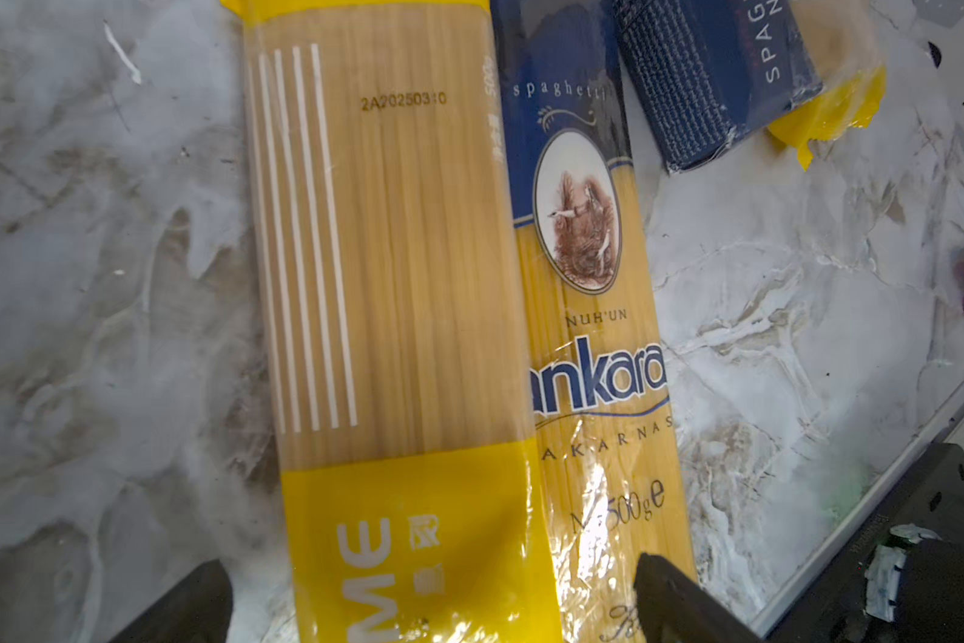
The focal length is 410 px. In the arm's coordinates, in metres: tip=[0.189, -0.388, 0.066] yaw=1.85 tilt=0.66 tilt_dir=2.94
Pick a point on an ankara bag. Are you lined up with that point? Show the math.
Ankara bag: at (585, 362)
Where the gripper would land if lowered vertically: (400, 550)
Error right in the image ≈ 0.068 m
Error up in the image ≈ 0.053 m
Image right, in the arm's axes = (cos(yaw), sin(yaw)) = (cos(1.85), sin(1.85)) = (-0.276, 0.961)
Image up, in the arm's axes = (-sin(yaw), cos(yaw)) = (-0.961, -0.276)
Move = error right * image right + error up * image up = 0.068 * (-0.276, 0.961) + 0.053 * (-0.961, -0.276) = (-0.070, 0.051) m
New position = tip + move = (0.189, -0.388) + (-0.070, 0.051) = (0.119, -0.337) m
Length of the move = sqrt((-0.070)^2 + 0.051^2) = 0.087 m
Lined up (within 0.02 m)? 0.087 >= 0.02, so no
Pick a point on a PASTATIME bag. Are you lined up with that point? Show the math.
PASTATIME bag: at (395, 254)
Where the gripper would land if lowered vertically: (400, 550)
Error right in the image ≈ -0.002 m
Error up in the image ≈ 0.083 m
Image right, in the arm's axes = (cos(yaw), sin(yaw)) = (cos(1.85), sin(1.85)) = (-0.276, 0.961)
Image up, in the arm's axes = (-sin(yaw), cos(yaw)) = (-0.961, -0.276)
Move = error right * image right + error up * image up = -0.002 * (-0.276, 0.961) + 0.083 * (-0.961, -0.276) = (-0.079, -0.025) m
New position = tip + move = (0.189, -0.388) + (-0.079, -0.025) = (0.110, -0.413) m
Length of the move = sqrt((-0.079)^2 + (-0.025)^2) = 0.083 m
Lined up (within 0.02 m)? 0.083 >= 0.02, so no
